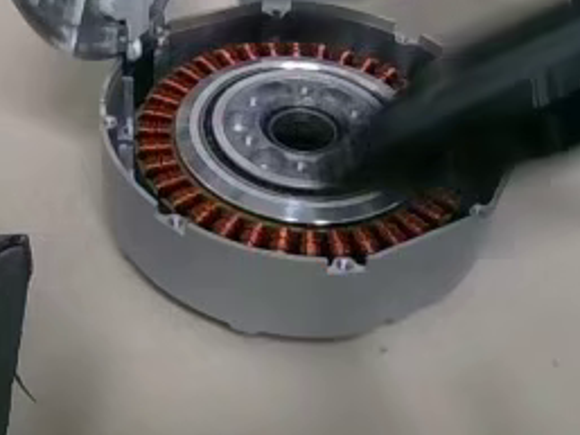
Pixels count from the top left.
For the surface at (x=572, y=393) versus the surface at (x=220, y=50), the deeper object is the surface at (x=220, y=50).
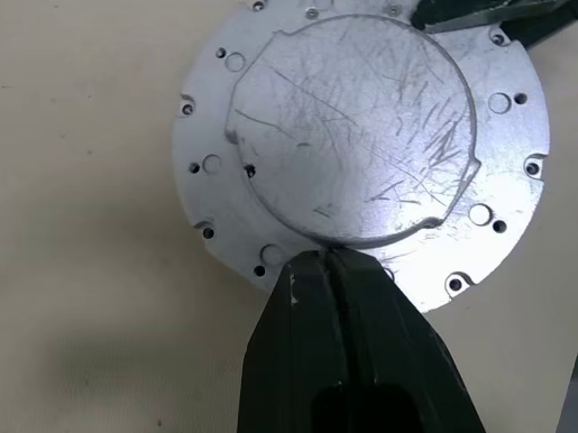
For the surface at (x=40, y=365) versus the surface at (x=442, y=349), the deeper object is the surface at (x=40, y=365).
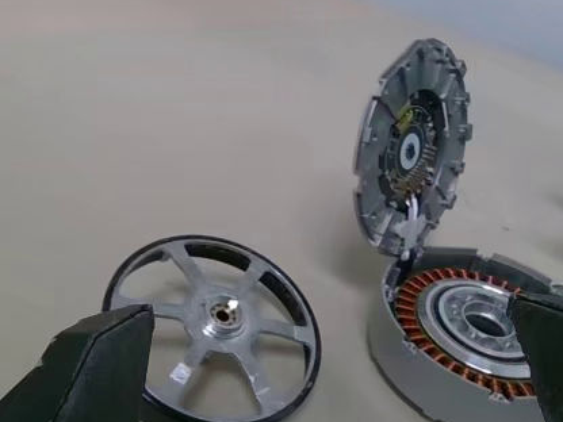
For the surface at (x=428, y=142) versus the motor housing at (x=466, y=350), the deeper object is the surface at (x=428, y=142).
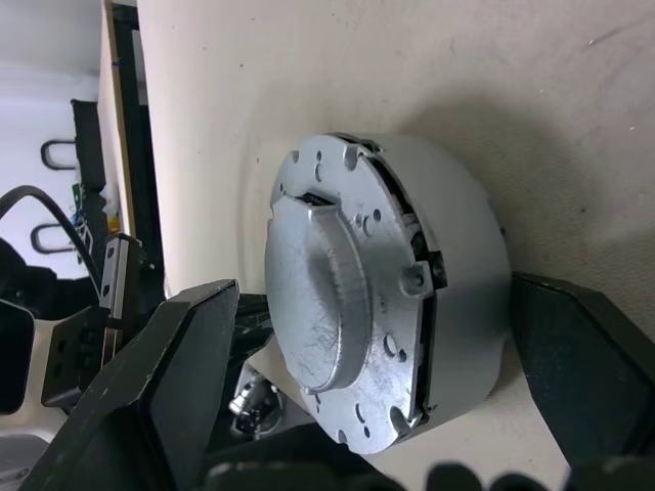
For the surface at (x=29, y=328) versus the lid at (x=328, y=298), the deeper object is the surface at (x=29, y=328).
